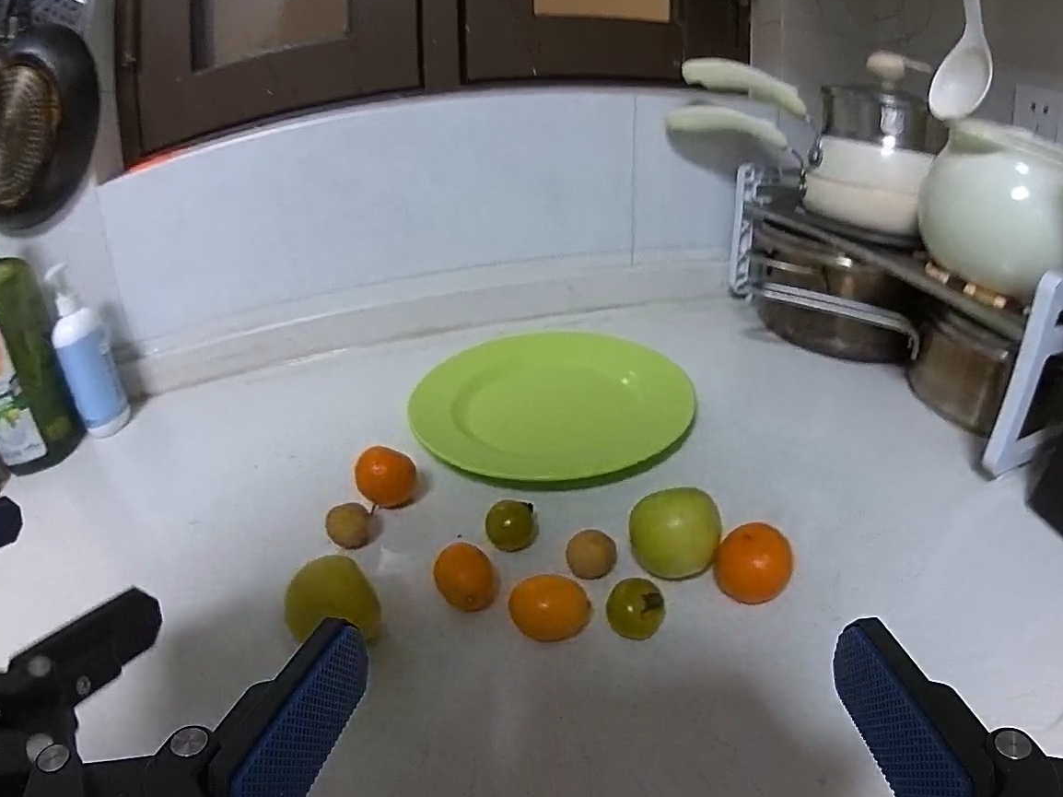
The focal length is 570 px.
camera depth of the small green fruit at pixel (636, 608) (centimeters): 26
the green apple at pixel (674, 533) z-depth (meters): 0.28
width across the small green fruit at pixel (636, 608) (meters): 0.03
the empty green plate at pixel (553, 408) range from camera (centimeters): 45
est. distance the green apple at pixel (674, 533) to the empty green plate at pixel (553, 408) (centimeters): 20
